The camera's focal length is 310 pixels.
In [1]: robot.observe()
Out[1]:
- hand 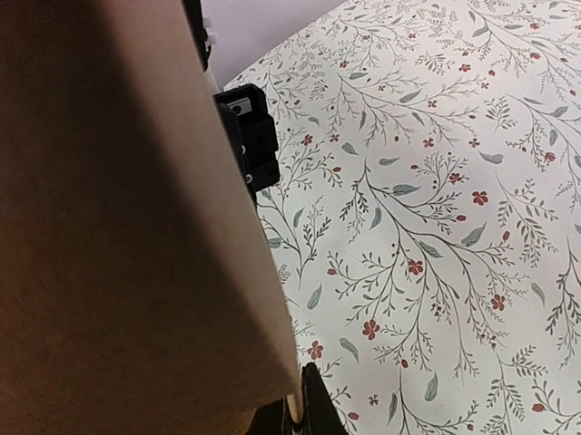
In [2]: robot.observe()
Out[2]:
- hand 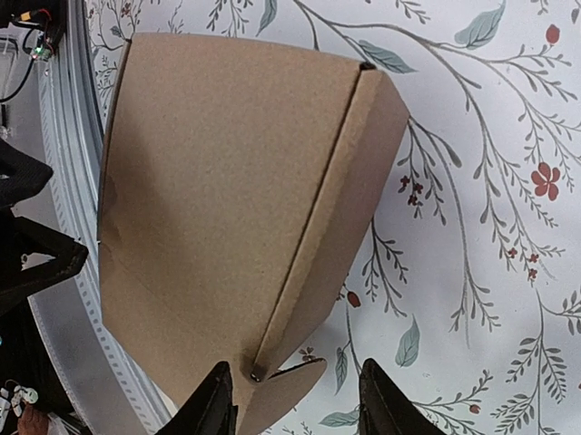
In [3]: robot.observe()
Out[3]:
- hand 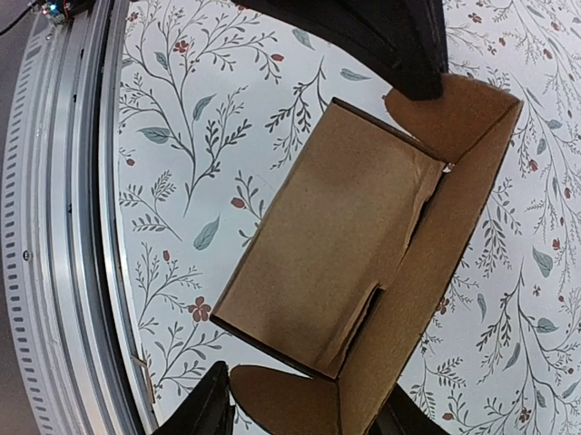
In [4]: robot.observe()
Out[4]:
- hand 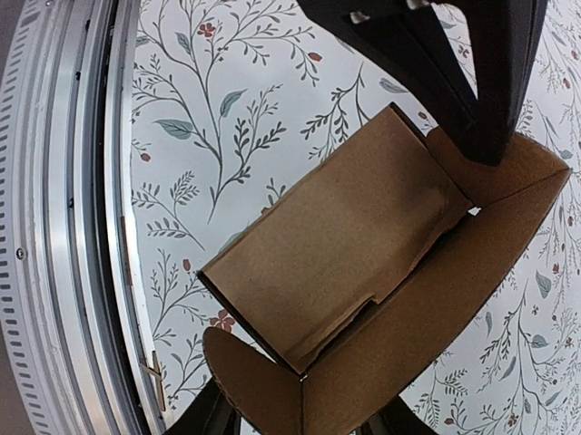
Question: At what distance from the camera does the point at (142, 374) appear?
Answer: 22.1 centimeters

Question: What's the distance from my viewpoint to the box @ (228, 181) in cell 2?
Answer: 8.8 centimeters

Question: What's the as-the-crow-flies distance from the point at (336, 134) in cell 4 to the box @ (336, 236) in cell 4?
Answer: 12.8 centimeters

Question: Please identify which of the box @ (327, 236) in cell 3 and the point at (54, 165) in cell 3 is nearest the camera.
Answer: The box @ (327, 236) in cell 3

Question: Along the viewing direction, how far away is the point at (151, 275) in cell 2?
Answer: 11.5 centimeters

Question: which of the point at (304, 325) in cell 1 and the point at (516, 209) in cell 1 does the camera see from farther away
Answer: The point at (304, 325) in cell 1

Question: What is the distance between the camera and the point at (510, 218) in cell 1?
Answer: 24.2 centimeters

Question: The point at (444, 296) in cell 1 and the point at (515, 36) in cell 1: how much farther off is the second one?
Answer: 5.4 centimeters

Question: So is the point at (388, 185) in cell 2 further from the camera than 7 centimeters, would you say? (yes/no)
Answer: Yes

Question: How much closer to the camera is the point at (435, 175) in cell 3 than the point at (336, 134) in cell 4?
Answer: 10.2 centimeters

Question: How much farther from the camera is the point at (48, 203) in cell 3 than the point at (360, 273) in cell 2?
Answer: 10.0 centimeters

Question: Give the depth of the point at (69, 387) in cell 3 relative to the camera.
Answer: 21.0 centimeters

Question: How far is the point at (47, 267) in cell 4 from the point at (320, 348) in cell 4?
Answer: 23.5 centimeters

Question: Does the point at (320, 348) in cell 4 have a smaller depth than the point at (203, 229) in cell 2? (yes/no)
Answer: No

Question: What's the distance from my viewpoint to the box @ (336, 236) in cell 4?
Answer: 11.9 centimeters

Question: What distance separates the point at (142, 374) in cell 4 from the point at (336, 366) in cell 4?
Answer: 20.8 centimeters

